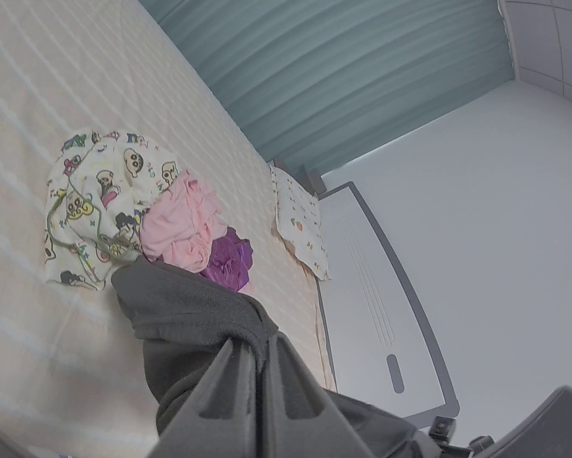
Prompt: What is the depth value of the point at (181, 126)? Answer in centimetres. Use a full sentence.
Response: From the lens, the point at (181, 126) is about 61.8 cm away.

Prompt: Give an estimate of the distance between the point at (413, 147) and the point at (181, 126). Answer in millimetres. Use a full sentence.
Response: The distance of the point at (413, 147) from the point at (181, 126) is about 1626 mm.

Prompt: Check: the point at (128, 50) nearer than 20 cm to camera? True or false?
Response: false

